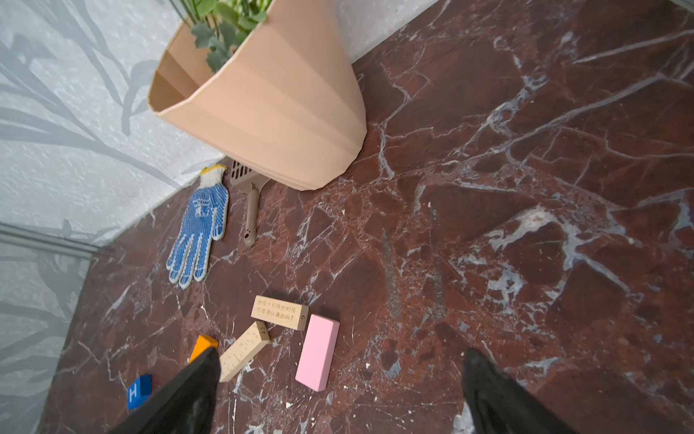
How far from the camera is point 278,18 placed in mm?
177

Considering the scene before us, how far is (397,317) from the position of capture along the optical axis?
233mm

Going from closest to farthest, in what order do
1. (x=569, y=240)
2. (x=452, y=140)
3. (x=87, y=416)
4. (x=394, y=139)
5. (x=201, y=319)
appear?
(x=569, y=240), (x=452, y=140), (x=394, y=139), (x=201, y=319), (x=87, y=416)

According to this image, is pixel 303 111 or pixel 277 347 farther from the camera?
pixel 277 347

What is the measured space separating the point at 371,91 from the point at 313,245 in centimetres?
22.6

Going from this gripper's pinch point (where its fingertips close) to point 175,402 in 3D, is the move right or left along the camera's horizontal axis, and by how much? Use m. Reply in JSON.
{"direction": "left", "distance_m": 0.045}

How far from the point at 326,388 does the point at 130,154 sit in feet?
1.880

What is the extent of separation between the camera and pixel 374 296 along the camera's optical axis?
251mm

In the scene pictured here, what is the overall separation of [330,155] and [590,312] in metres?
0.255

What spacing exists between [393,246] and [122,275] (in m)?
0.623

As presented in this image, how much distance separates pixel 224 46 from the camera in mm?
203

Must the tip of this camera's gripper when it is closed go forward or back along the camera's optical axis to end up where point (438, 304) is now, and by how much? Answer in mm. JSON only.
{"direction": "forward", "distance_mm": 125}

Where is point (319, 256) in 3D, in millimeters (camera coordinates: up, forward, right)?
(-44, 302, -23)

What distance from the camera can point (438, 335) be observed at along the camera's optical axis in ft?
0.691

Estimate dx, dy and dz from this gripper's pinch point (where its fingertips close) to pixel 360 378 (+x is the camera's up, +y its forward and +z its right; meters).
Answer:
(-0.090, 0.135, 0.022)

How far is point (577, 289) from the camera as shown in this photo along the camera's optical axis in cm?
17.8

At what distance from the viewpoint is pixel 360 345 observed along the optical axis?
9.47 inches

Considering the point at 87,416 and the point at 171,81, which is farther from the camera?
the point at 87,416

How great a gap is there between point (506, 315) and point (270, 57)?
0.261m

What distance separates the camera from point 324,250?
301 mm

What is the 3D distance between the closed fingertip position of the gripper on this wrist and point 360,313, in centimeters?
16.4

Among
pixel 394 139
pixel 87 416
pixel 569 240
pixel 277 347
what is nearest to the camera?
pixel 569 240

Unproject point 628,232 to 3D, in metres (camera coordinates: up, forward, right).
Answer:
(-0.009, 0.176, 0.209)

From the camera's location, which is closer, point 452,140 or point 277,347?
point 452,140

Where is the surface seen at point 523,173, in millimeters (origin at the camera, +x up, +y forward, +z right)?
(39, 222, 169)

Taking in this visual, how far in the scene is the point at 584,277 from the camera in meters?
0.178

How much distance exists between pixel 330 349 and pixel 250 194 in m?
0.260
